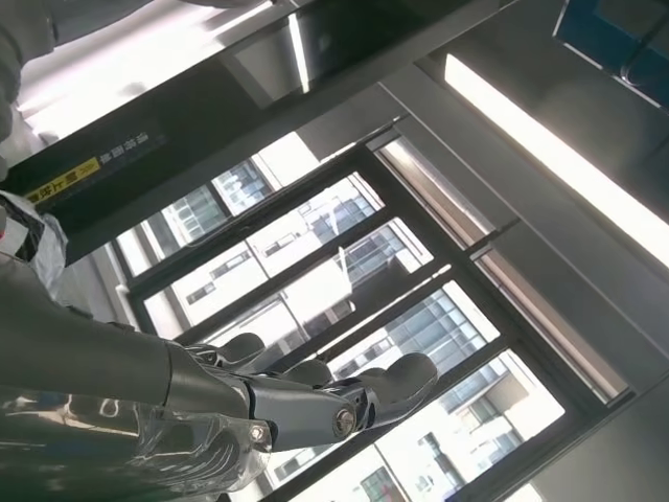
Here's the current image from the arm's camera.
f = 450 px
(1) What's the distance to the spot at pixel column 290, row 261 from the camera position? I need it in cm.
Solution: About 340.1cm.
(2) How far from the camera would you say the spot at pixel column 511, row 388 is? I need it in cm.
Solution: About 280.4cm.
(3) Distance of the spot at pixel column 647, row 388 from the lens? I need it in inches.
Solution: About 100.2in.
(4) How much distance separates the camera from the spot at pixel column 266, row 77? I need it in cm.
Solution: About 51.2cm.
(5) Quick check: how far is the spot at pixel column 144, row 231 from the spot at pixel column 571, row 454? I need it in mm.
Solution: About 3370mm.
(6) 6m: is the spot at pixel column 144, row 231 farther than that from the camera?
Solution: No.
